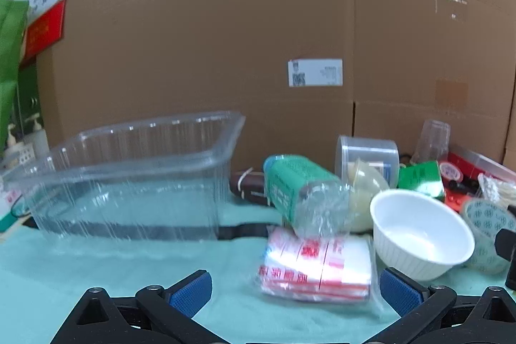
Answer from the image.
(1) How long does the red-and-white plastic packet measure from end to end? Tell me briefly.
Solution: 9.5 centimetres or so.
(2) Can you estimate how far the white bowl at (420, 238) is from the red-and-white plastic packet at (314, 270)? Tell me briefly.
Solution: Around 14.7 centimetres, point to point.
